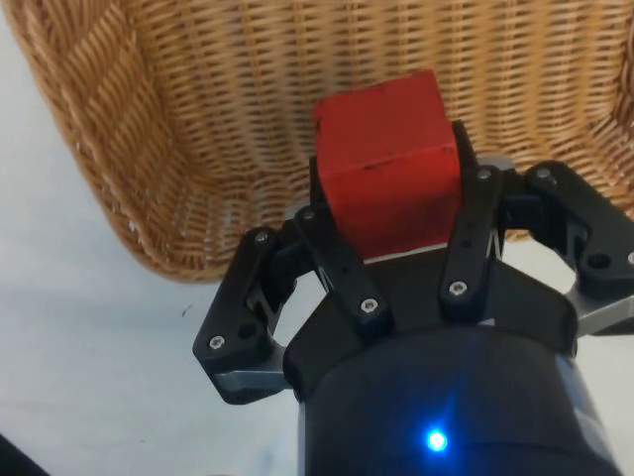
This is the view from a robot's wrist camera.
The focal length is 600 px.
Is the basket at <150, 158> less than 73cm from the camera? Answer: yep
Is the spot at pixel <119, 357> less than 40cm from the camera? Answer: nope
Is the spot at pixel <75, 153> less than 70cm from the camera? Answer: yep
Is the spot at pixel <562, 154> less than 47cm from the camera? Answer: yep
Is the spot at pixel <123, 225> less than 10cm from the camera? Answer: nope
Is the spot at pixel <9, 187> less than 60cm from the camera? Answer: yep
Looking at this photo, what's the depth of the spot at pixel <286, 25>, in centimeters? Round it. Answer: 29
